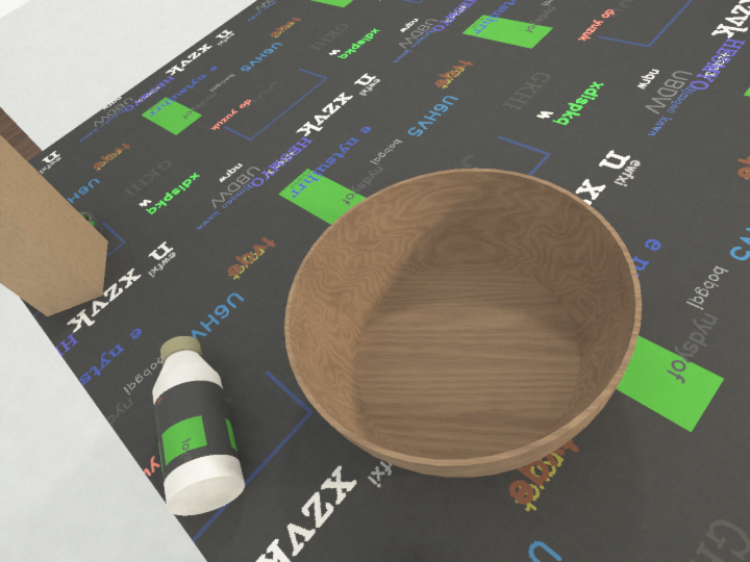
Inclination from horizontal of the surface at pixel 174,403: 0 degrees
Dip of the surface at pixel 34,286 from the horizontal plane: 90 degrees
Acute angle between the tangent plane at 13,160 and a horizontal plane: 90 degrees
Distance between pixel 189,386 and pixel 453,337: 192 mm
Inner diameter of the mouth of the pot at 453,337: 203 mm
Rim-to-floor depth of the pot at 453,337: 77 mm
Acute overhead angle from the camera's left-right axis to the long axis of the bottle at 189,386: 67 degrees
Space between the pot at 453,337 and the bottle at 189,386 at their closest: 74 mm
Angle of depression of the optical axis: 51 degrees
